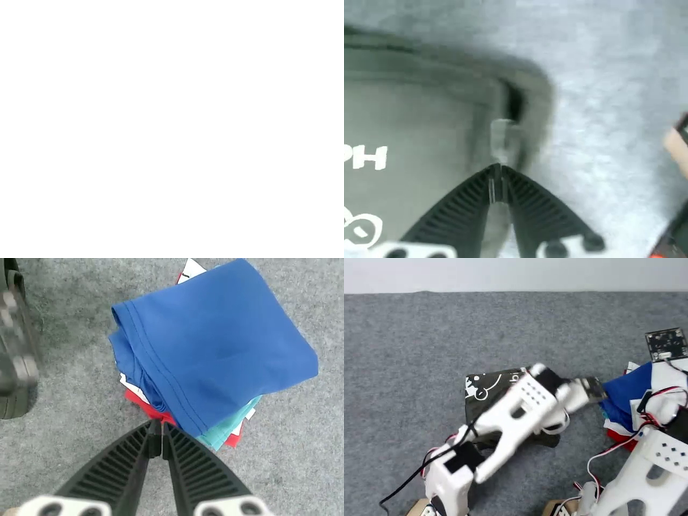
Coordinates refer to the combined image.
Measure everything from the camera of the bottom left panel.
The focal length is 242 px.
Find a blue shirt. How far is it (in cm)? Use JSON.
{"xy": [215, 349], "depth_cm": 23.0}
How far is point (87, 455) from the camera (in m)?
0.271
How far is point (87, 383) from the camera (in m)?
0.271
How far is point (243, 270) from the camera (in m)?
0.249
